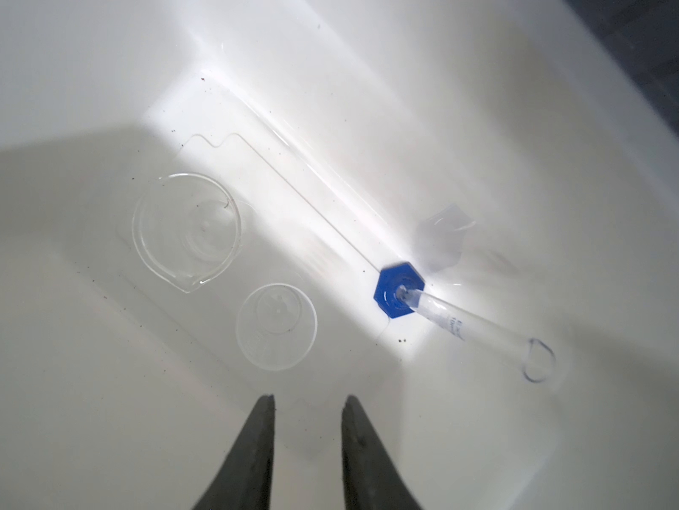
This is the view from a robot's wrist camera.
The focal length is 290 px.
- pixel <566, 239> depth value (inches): 4.4
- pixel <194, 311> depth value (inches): 8.5
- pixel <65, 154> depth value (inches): 6.4
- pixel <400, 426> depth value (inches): 8.3
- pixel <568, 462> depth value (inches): 5.3
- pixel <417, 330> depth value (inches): 10.0
